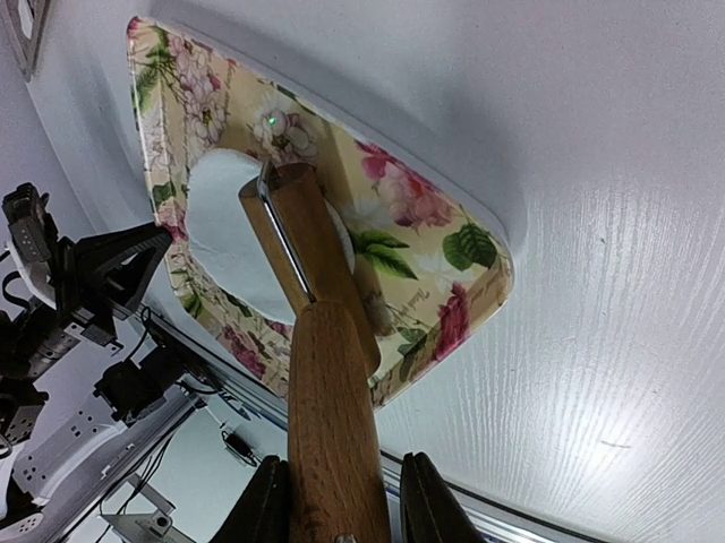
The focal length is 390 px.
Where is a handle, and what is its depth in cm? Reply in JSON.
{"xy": [338, 491], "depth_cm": 7.6}
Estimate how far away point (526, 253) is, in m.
0.116
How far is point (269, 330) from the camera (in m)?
0.275
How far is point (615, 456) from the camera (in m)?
0.146
